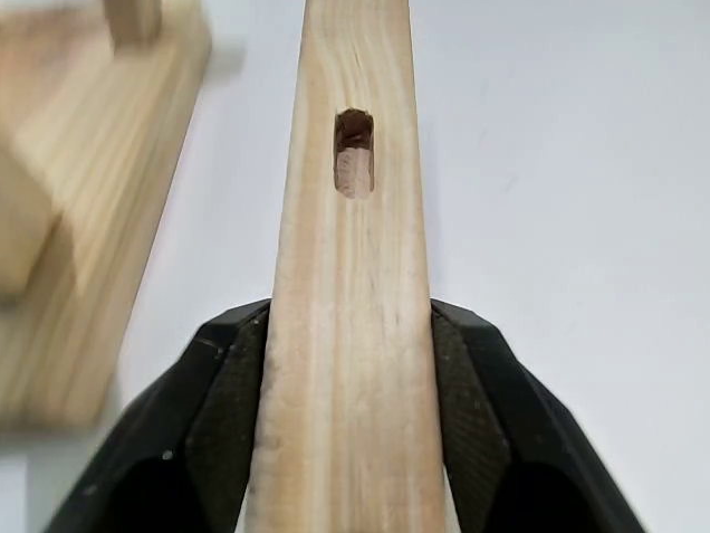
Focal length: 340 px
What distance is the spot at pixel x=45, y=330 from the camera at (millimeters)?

I'd estimate 97 millimeters.

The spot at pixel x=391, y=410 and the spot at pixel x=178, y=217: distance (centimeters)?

I'd say 12.9 centimeters.

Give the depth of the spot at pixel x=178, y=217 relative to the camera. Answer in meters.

Somewhere near 0.152 meters.

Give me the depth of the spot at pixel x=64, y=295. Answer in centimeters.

It's about 10.3 centimeters away.

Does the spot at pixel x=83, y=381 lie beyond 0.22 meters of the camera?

No

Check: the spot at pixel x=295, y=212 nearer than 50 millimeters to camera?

No

